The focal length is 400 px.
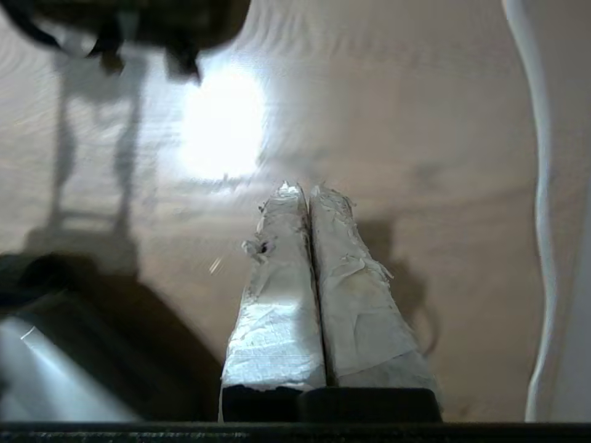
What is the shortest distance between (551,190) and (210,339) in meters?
0.52

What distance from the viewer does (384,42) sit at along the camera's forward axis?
531 millimetres

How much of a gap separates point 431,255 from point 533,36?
0.32m

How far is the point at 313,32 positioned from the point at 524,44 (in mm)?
277

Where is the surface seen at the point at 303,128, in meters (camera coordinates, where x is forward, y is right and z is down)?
(0.542, 0.011, -0.125)

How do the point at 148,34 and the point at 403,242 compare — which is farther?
the point at 403,242

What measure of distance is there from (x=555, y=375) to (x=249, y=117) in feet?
1.91

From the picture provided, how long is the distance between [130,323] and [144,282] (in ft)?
0.22

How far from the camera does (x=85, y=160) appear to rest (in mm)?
538

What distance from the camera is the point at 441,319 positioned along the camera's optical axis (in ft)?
1.90

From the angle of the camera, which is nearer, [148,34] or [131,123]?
[148,34]

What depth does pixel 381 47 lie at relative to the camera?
0.53 metres

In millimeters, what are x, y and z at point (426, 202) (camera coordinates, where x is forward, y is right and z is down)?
(557, 179, -26)

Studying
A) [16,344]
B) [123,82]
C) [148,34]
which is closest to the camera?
[16,344]

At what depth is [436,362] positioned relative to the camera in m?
0.59

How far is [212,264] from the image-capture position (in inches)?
22.08

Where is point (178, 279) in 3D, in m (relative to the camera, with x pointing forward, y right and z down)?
(0.562, -0.169, 0.084)

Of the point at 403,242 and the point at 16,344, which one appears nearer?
the point at 16,344

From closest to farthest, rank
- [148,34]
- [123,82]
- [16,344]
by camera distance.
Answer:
[16,344], [148,34], [123,82]

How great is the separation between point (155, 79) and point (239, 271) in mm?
288

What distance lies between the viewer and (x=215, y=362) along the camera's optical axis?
0.58 m

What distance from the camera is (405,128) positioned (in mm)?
545

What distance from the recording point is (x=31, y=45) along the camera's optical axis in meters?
0.52
